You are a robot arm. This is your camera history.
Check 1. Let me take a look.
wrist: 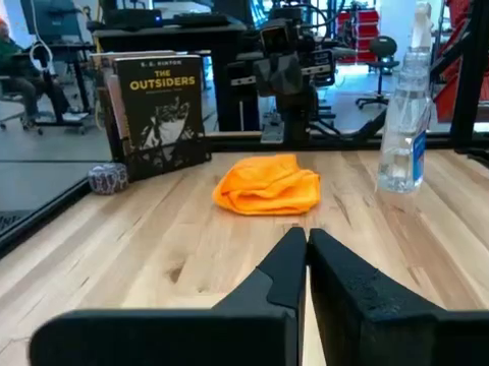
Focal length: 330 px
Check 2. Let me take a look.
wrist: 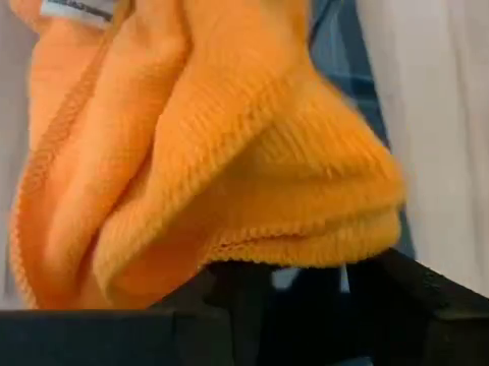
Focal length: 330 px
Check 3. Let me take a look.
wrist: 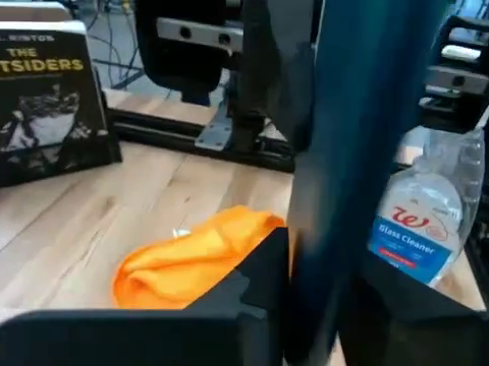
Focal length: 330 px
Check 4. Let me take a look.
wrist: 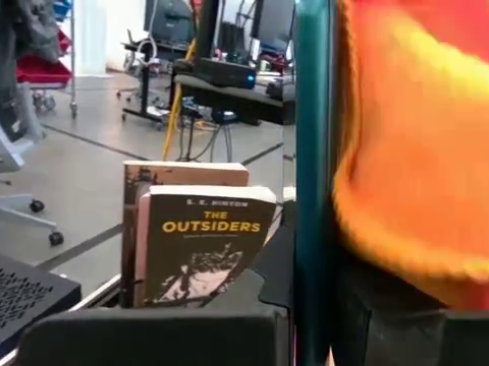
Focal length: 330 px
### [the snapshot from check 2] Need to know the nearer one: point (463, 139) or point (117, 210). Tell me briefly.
Should be point (117, 210).

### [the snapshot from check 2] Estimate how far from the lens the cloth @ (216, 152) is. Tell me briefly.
About 7.2 cm from the camera.

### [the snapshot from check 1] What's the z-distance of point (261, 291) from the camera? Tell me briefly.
6.4 cm, roughly.

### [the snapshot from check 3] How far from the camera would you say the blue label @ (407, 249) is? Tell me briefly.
Around 34.4 cm.

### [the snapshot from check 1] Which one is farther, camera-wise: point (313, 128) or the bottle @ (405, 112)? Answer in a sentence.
I'd go with point (313, 128).

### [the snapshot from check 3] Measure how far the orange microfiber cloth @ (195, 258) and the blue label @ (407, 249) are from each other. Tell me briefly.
approx 23.1 cm

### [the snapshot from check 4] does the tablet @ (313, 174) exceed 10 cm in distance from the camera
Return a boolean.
false

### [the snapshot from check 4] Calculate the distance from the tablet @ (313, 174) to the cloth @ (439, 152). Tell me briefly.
Around 2.8 cm.

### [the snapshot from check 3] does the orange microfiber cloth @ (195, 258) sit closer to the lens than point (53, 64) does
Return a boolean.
true

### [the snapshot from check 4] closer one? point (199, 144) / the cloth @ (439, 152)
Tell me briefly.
The cloth @ (439, 152), it seems.

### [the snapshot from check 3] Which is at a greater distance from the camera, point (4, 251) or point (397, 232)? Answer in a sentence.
It would be point (4, 251).

